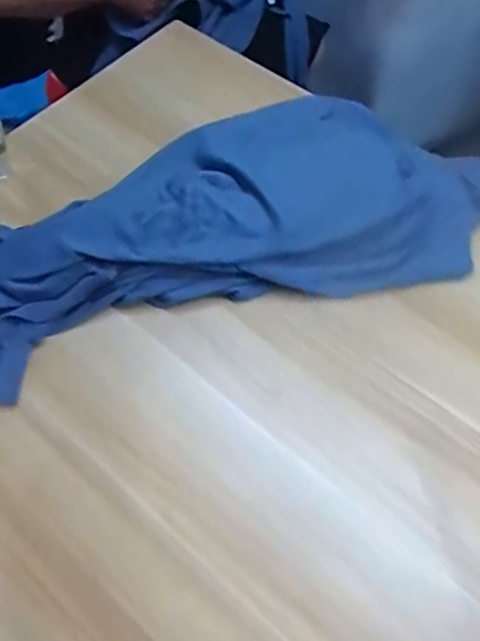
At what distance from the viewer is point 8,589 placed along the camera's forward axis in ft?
1.858

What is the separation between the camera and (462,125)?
5.476 feet

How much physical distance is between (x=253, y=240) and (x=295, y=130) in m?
0.182

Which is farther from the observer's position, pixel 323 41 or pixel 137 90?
pixel 323 41

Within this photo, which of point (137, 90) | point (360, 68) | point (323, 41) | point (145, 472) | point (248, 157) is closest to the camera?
point (145, 472)

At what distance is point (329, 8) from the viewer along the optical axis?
118.2 cm

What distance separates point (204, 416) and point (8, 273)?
0.875ft

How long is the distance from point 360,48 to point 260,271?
87.3 cm

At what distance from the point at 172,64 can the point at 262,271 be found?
17.31 inches

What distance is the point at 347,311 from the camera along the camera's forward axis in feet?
2.175

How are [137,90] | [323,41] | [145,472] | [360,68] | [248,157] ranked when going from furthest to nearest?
1. [360,68]
2. [323,41]
3. [137,90]
4. [248,157]
5. [145,472]

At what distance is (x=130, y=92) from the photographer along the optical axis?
867mm

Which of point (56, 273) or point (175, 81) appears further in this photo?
point (175, 81)

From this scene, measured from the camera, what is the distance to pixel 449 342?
660 mm

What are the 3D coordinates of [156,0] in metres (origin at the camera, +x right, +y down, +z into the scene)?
(-0.145, -0.553, 0.943)

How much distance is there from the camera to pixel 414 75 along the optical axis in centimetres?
138.3

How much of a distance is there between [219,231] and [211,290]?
6.9 centimetres

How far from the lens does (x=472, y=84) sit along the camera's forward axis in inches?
59.57

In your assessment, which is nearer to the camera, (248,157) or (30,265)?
(30,265)

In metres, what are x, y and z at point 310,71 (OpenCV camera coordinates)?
(0.148, -0.523, 1.163)

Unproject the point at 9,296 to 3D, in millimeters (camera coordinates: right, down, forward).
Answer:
(-255, -26, 612)

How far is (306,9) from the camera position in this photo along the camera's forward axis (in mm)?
1154

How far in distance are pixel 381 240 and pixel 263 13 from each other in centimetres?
71.9
